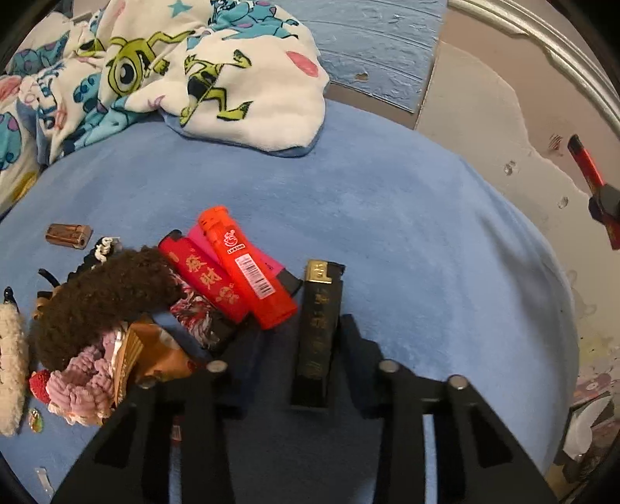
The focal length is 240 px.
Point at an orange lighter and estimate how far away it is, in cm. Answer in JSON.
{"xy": [267, 300], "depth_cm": 11.5}
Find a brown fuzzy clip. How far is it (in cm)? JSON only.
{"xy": [134, 284], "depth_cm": 9.1}
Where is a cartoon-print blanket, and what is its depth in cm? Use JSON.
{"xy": [227, 70], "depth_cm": 17.6}
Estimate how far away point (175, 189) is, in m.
0.179
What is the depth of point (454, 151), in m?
0.381
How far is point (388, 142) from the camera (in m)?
0.250
